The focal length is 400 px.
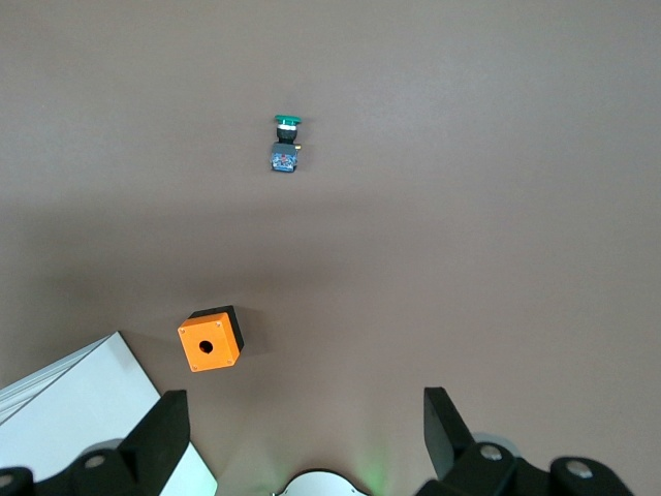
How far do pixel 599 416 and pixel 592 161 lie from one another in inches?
17.25

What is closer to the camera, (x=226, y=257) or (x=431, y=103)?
(x=431, y=103)

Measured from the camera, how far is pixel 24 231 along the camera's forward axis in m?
0.65

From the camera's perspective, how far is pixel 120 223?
64.0 centimetres

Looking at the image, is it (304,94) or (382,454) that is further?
(382,454)

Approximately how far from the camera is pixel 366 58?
1.839ft

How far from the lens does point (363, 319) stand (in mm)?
661

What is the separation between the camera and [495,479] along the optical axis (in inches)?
3.69

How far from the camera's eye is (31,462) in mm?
452

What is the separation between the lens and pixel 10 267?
667mm

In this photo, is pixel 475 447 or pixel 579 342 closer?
pixel 475 447

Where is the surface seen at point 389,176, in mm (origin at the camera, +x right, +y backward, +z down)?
(85, -600, -110)

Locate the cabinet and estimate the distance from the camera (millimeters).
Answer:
(72, 412), 530 millimeters

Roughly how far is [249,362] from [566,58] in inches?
26.42

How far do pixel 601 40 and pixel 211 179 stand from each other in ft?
1.92

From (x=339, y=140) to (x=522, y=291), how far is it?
374 millimetres

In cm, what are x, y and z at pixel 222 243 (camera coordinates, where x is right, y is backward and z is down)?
(-17.7, -64.0, -1.0)

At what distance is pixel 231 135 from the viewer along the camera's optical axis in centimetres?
59.7
